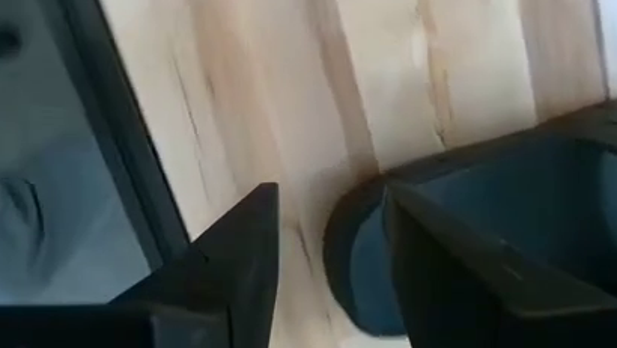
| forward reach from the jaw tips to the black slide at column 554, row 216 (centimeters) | 12 |
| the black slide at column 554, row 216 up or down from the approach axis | down |
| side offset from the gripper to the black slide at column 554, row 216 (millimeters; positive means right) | 122 |
